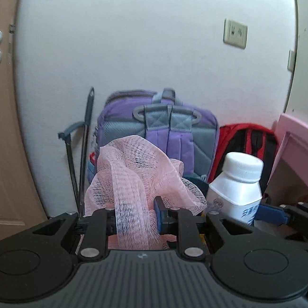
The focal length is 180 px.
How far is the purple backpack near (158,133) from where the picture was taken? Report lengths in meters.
It's roughly 0.384 meters from the lens.

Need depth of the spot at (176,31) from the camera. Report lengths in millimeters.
The camera is 427 millimeters from the spot at (176,31).

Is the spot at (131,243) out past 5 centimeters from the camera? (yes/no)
yes

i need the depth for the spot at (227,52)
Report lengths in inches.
That's 18.1 inches.

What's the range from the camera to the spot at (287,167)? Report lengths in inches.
Around 27.6 inches.

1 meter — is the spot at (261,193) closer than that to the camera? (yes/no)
yes

